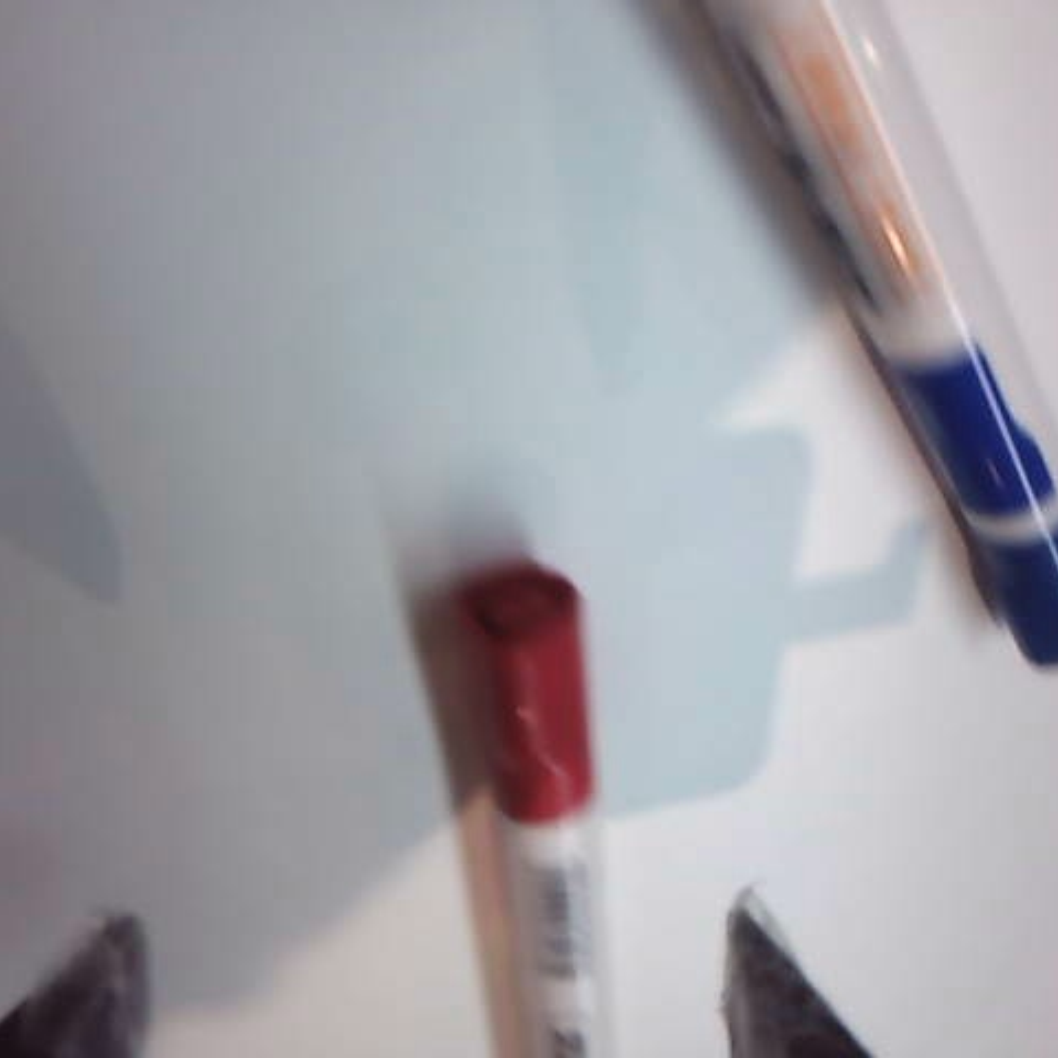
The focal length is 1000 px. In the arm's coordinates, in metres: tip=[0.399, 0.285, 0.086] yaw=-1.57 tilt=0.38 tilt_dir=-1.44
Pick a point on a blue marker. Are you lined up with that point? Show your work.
Blue marker: pixel (984, 441)
Where the gripper would land: (352, 666)
Offset right in the image ≈ 0.081 m
Offset up in the image ≈ 0.027 m
Image right, in the arm's axes = (cos(yaw), sin(yaw)) = (cos(-1.57), sin(-1.57)) = (0.001, -1.000)
Image up, in the arm's axes = (-sin(yaw), cos(yaw)) = (1.000, 0.001)
Move = offset right * image right + offset up * image up = 0.081 * (0.001, -1.000) + 0.027 * (1.000, 0.001) = (0.027, -0.081) m
Goal = tip + move = (0.399, 0.285) + (0.027, -0.081) = (0.426, 0.204) m
Length of the move = sqrt(0.027^2 + (-0.081)^2) = 0.085 m
Lined up (within 0.02 m)? 0.085 >= 0.02, so no
